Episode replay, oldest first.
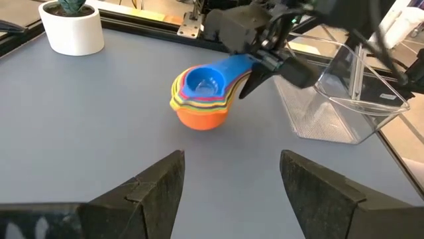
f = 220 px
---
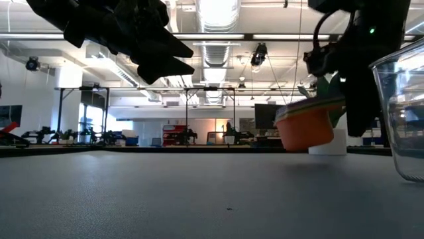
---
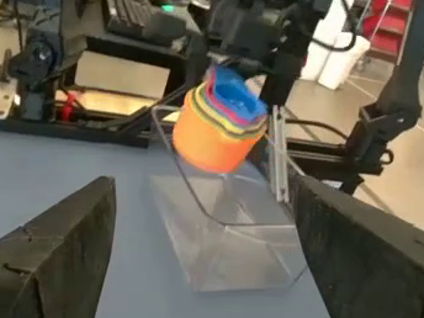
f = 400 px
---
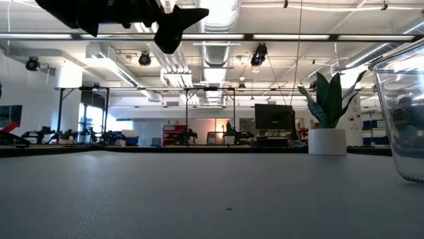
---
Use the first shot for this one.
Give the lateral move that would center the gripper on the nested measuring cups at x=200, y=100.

2.8 centimeters left

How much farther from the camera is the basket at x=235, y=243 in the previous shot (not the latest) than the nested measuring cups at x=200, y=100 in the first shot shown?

8.4 centimeters

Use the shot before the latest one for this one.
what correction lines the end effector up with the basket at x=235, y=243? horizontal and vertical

4.6 centimeters right / 16.4 centimeters down

